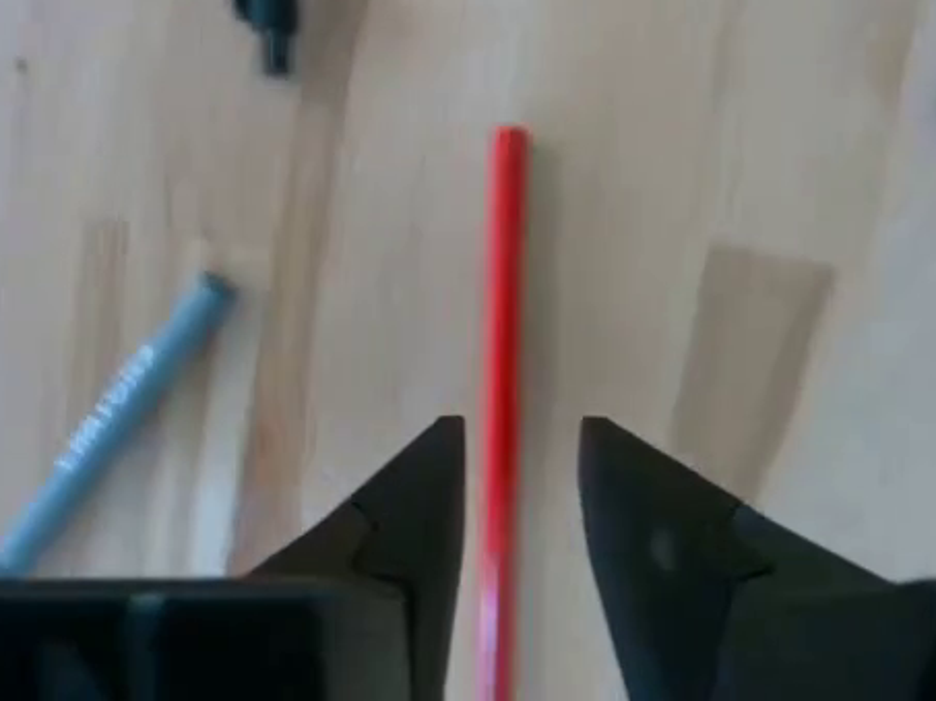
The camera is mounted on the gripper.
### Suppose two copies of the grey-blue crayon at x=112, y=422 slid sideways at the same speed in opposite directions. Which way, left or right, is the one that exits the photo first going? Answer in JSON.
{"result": "left"}

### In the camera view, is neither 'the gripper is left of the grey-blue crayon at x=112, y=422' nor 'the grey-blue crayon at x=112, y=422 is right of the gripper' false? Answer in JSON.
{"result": "no"}

